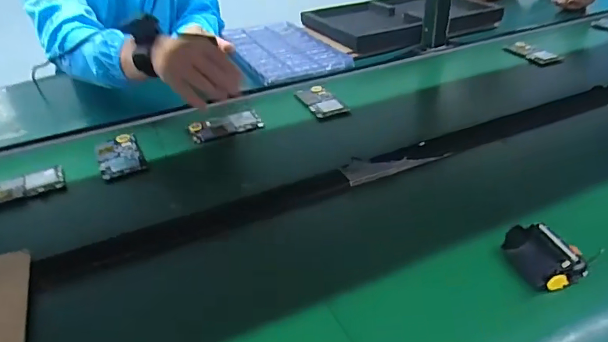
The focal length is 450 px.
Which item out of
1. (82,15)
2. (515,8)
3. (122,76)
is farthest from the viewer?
(515,8)

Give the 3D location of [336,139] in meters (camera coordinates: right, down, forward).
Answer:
(0.059, -0.057, 0.830)

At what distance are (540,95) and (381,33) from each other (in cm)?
51.8

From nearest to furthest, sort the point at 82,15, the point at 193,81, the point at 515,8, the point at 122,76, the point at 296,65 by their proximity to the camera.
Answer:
the point at 193,81 < the point at 122,76 < the point at 82,15 < the point at 296,65 < the point at 515,8

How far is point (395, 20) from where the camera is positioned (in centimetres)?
114.5

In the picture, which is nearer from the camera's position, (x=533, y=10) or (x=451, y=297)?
(x=451, y=297)

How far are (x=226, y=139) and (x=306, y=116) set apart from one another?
0.484ft

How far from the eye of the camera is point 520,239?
50.3cm

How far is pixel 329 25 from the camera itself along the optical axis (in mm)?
1100

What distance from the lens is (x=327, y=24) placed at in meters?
1.110

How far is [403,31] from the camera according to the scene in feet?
3.644

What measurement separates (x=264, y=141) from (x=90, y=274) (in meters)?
0.365

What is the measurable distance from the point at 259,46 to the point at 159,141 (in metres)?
0.433

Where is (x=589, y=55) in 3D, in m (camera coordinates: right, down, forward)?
(0.766, -0.310, 1.216)

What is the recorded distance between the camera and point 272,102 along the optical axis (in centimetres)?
84.6

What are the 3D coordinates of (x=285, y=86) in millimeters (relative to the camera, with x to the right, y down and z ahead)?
(-37, -167, 893)

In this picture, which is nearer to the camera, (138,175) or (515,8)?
(138,175)

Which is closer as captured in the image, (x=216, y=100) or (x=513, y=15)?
(x=216, y=100)

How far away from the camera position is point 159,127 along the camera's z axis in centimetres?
78.4

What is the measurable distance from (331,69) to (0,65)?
5.520 ft

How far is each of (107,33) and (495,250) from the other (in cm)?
66.8

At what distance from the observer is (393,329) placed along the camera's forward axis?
0.462 meters

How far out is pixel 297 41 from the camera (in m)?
1.108
